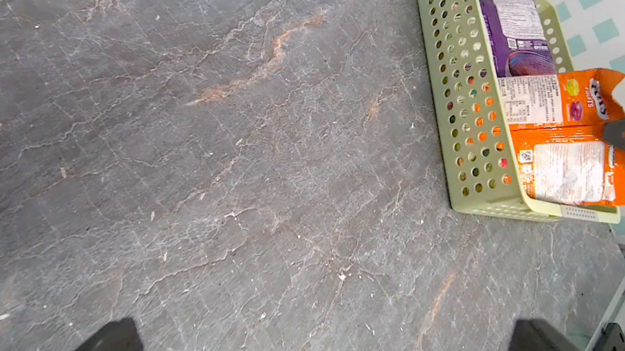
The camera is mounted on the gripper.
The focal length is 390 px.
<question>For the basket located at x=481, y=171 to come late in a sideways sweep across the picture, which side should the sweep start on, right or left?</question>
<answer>left</answer>
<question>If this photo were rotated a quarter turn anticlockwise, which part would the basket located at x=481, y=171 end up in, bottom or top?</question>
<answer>top</answer>
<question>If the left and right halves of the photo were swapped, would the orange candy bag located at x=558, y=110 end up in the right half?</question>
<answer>no</answer>
